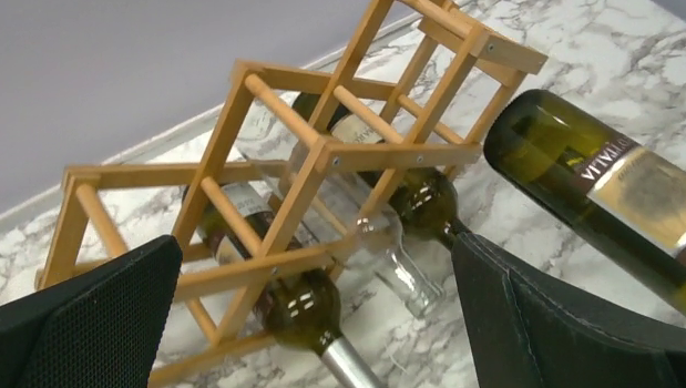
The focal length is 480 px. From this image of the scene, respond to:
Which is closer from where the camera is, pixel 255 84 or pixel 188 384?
pixel 255 84

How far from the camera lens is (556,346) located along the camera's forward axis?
0.274 feet

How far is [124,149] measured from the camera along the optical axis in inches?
26.64

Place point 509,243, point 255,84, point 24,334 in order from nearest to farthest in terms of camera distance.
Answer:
point 24,334
point 255,84
point 509,243

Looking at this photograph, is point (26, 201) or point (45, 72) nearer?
point (45, 72)

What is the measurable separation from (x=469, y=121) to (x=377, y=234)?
0.296 metres

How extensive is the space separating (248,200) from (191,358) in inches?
6.08

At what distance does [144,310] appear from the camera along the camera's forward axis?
0.121 metres

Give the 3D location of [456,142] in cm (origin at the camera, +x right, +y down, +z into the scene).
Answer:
(11.5, -5.3, 49.0)

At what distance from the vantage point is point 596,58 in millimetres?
635

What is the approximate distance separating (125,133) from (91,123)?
0.159 feet

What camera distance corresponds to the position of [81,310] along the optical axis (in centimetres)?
9.1

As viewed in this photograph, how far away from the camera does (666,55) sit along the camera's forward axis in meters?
0.618

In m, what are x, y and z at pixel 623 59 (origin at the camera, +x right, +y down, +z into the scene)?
(0.369, -0.177, 0.626)

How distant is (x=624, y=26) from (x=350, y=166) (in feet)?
1.768

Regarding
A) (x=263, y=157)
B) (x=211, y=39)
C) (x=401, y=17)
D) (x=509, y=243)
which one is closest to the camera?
(x=263, y=157)

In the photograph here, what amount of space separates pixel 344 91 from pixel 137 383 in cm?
36.7

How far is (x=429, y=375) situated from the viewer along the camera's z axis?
46.4 centimetres

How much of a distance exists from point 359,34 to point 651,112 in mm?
389

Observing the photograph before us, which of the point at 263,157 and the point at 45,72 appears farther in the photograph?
the point at 45,72

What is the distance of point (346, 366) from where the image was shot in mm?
392

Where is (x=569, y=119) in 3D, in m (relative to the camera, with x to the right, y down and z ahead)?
(0.162, -0.054, 0.342)

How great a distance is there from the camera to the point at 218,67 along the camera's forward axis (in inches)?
25.61
